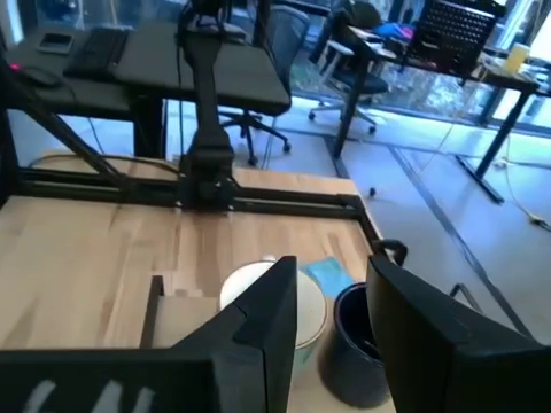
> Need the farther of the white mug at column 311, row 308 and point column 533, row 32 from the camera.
point column 533, row 32
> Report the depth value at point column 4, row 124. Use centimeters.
around 66.6 centimeters
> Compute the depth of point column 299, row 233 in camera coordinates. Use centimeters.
around 81.7 centimeters
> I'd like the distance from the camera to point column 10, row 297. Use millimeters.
around 570 millimeters
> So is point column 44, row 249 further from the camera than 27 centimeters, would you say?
yes
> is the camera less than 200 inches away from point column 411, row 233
yes
